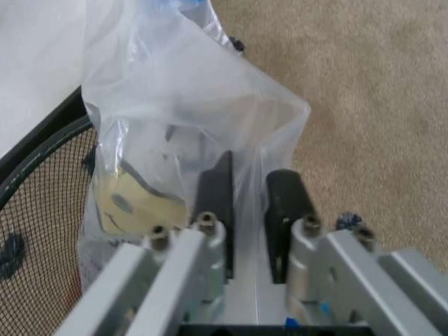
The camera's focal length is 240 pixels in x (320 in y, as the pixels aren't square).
Of the pair the spot at column 355, row 64 and the spot at column 376, row 154, the one farther out is the spot at column 355, row 64.
Measured from the camera, the spot at column 7, row 140 is 40.6 centimeters away.
In camera coordinates, the spot at column 400, row 72 has a depth of 53.5 centimeters.
